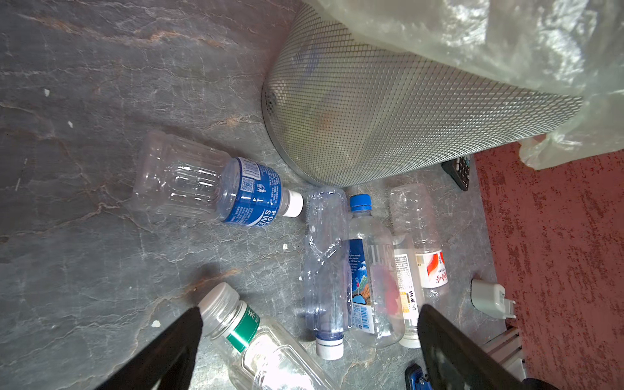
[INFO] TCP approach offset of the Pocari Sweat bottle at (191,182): 3.8 inches
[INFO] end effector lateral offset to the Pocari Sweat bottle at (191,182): 3.7 inches left
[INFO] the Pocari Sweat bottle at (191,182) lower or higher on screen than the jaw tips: higher
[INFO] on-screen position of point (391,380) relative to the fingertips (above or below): below
